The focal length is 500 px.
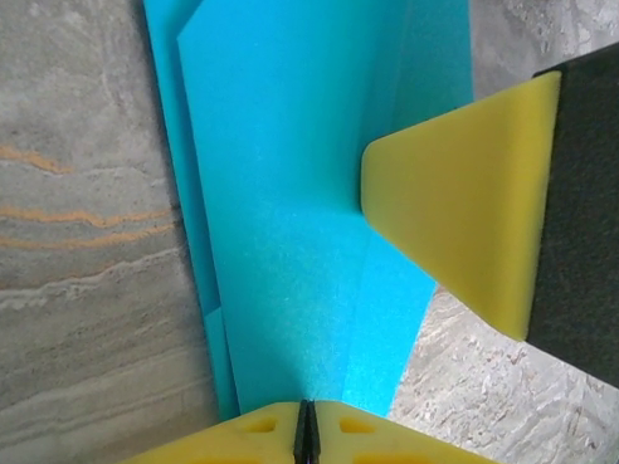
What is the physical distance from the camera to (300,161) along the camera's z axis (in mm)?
91

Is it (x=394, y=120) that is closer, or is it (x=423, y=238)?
(x=423, y=238)

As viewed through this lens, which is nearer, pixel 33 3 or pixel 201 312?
pixel 33 3

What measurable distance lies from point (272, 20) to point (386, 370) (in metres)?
0.083

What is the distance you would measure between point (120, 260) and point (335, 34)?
0.057m

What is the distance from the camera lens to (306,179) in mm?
93

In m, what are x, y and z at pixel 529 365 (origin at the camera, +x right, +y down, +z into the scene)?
(0.084, 0.051, 0.189)

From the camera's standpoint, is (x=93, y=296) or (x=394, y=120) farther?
(x=394, y=120)

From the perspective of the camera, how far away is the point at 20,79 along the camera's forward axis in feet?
0.206

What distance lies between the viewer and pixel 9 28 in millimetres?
61

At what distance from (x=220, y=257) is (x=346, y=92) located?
4.1 cm

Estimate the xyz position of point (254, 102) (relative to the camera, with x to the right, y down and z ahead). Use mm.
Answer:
(-9, -22, 83)

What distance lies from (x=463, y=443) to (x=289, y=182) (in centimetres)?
11.8

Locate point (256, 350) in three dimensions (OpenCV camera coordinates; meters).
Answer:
(-0.010, 0.022, 0.091)

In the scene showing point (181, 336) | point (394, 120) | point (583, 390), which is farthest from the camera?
point (583, 390)

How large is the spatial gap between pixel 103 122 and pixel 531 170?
0.192 ft

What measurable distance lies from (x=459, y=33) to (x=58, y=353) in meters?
0.114

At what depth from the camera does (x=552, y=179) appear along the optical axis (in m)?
0.061

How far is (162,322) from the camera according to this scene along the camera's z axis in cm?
8.1

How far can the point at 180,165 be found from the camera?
0.079 metres

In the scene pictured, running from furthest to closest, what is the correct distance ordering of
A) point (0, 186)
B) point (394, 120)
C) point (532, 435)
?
point (532, 435), point (394, 120), point (0, 186)

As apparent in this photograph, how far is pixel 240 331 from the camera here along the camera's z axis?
0.089 metres

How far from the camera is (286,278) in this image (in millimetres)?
93
